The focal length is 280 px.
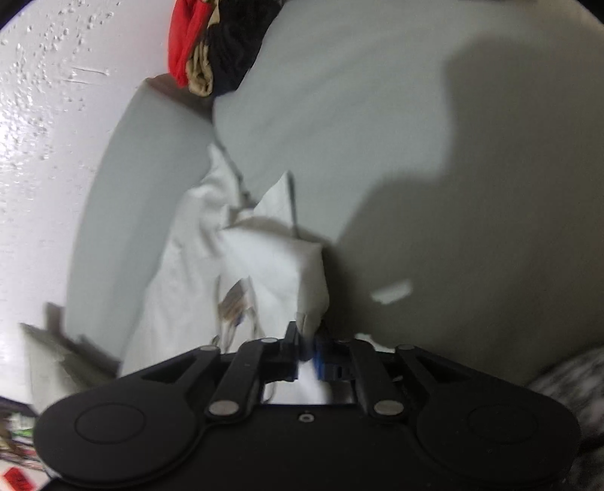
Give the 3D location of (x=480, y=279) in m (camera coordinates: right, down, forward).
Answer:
(0.068, 0.008, 0.095)

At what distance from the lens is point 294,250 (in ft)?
0.56

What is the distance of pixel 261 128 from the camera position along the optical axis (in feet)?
0.84

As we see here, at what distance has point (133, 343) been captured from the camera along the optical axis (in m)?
0.61

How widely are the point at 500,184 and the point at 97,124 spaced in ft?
2.47

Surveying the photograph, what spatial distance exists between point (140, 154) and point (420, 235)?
1.846 feet

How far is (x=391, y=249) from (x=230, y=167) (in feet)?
1.17

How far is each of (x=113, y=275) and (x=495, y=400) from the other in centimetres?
76.5

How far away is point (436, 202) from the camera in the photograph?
0.365ft

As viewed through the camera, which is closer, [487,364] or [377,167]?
[487,364]

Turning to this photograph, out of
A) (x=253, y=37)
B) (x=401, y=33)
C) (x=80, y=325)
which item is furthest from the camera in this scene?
(x=80, y=325)

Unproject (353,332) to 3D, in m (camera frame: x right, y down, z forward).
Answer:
(0.025, 0.040, 0.150)

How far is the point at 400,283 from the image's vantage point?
127mm

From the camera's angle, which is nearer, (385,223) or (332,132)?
(385,223)

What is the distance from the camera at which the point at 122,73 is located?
1.375ft

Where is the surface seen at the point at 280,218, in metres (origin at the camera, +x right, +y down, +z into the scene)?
(-0.022, -0.032, 0.211)

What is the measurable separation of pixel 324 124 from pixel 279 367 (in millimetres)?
151

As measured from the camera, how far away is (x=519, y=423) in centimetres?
4.1

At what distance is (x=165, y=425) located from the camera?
0.150ft

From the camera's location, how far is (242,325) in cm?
26.9

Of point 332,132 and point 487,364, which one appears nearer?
point 487,364

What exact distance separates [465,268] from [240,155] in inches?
11.75

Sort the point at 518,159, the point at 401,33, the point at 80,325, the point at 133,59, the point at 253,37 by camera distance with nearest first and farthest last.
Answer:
the point at 518,159 → the point at 401,33 → the point at 253,37 → the point at 133,59 → the point at 80,325
